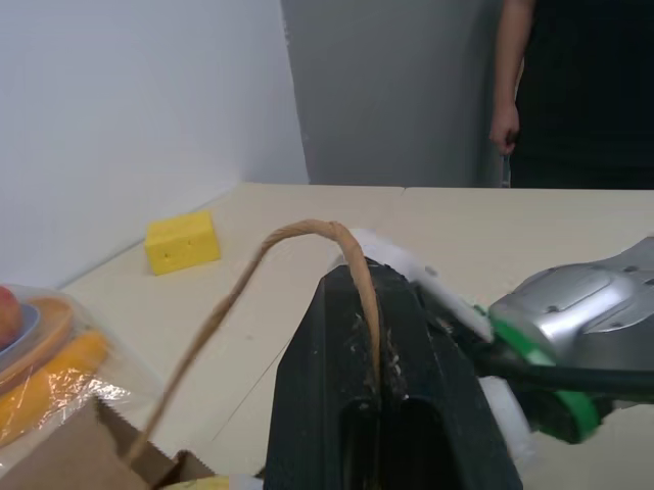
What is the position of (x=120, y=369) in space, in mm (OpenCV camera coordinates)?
(-202, 119, 390)

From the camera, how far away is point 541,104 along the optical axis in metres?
0.91

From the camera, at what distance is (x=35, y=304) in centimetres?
44.7

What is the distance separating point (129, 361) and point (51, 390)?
0.07m

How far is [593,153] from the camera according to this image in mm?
883

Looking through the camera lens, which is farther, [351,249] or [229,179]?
[229,179]

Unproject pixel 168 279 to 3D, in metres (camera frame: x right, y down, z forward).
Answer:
(-0.220, 0.044, 0.556)

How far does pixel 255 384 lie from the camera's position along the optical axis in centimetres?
35.6

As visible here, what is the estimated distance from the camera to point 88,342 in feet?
1.32

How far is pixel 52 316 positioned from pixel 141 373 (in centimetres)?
13.3

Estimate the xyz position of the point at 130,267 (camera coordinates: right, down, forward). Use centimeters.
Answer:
(-29.8, 3.1, 60.8)

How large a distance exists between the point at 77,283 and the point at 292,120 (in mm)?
677

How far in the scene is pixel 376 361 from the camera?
60 mm

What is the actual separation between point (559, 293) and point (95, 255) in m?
0.65

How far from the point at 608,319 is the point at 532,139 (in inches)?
36.02

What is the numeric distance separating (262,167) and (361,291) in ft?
3.09

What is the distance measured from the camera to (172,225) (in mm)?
611

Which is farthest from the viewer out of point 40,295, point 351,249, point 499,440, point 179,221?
point 179,221

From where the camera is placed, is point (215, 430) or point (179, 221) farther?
point (179, 221)

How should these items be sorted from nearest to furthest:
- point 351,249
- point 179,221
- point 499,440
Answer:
point 499,440
point 351,249
point 179,221

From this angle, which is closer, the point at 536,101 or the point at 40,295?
the point at 40,295

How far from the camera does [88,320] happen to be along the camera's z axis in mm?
454

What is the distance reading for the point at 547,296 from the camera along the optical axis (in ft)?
0.58
